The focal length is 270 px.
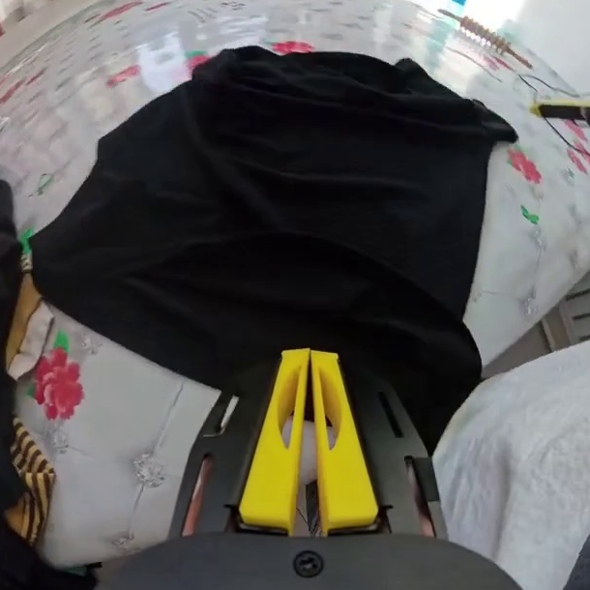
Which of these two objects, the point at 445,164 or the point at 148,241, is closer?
the point at 148,241

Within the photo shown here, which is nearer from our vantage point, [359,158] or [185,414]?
[185,414]

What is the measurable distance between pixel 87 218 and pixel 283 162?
26.1 cm

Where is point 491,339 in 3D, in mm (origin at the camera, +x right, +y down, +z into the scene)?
(247, 46, 283)

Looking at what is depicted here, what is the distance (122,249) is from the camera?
11.39 inches

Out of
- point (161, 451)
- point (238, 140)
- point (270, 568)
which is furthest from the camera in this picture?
point (238, 140)

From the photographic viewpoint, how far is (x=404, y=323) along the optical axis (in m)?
0.263

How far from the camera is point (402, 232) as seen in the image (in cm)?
31.0

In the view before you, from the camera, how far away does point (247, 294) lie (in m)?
0.276

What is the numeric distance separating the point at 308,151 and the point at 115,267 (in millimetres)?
273

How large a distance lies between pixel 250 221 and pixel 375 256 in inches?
5.65

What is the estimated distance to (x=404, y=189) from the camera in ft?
1.080

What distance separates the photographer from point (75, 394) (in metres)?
0.241

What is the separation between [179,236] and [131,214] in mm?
82

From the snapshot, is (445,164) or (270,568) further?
(445,164)

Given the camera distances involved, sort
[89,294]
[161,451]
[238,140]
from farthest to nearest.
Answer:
[238,140] > [89,294] > [161,451]

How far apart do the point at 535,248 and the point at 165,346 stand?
0.543 metres

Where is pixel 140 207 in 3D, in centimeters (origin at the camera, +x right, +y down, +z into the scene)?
(-18.9, -11.4, 30.5)

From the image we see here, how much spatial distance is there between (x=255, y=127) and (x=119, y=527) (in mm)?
532

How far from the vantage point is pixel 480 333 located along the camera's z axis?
28.3 centimetres

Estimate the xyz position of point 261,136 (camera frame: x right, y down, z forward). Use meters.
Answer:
(-0.047, -0.214, 0.341)

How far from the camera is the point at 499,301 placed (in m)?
0.299

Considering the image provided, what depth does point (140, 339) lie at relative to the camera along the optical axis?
10.31 inches
